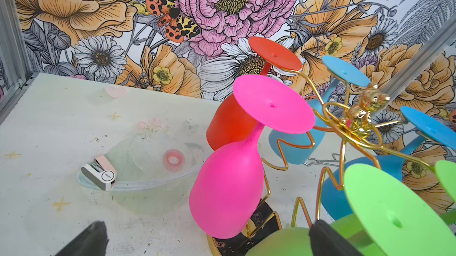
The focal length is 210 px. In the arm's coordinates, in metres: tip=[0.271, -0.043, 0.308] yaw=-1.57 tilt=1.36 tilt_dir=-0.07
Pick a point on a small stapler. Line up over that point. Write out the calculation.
Small stapler: pixel (99, 172)
Spot straight below the gripper: below the image
Offset right in the image: about -0.124 m
Offset up in the image: about 0.196 m
Image right, in the arm's axes = (cos(yaw), sin(yaw)) = (cos(-1.57), sin(-1.57)) = (0.001, -1.000)
Image up, in the arm's axes = (-sin(yaw), cos(yaw)) = (1.000, 0.001)
Move = offset right * image right + offset up * image up = -0.124 * (0.001, -1.000) + 0.196 * (1.000, 0.001) = (0.196, 0.124) m
Target = tip + move = (0.271, -0.043) + (0.196, 0.124) = (0.467, 0.081) m
Length of the move = sqrt(0.196^2 + 0.124^2) = 0.232 m
Lined up already (within 0.02 m)? 0.232 >= 0.02, so no
